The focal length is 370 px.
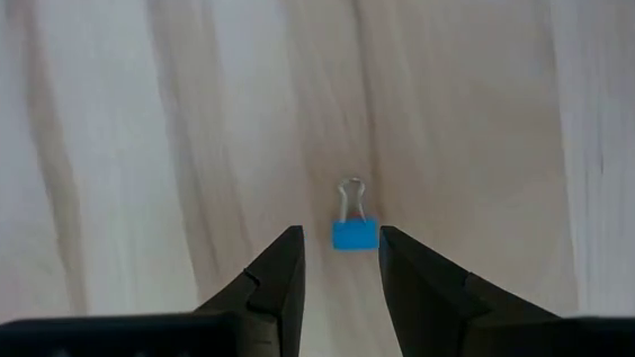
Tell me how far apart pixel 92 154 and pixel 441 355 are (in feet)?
0.406

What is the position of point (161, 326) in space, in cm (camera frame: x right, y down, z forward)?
(-1.6, 1.5, 3.6)

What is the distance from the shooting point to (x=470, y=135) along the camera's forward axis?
12.5 cm

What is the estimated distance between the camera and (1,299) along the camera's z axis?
0.127 meters

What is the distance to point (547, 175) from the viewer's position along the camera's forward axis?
0.413 feet

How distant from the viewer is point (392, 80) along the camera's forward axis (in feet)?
0.412

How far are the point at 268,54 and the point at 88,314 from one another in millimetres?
112

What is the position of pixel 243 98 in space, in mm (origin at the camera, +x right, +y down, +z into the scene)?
(-26, -28, 125)

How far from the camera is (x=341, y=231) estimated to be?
12.7 cm

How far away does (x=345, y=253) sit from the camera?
0.418 feet

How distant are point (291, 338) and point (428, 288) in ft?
0.098

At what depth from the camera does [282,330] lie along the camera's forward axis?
0.063m

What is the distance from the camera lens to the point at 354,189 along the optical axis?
0.126 metres

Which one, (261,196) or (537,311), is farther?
(261,196)

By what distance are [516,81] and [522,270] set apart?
65 millimetres

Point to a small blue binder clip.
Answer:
(355,235)

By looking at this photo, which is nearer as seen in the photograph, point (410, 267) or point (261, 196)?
point (410, 267)
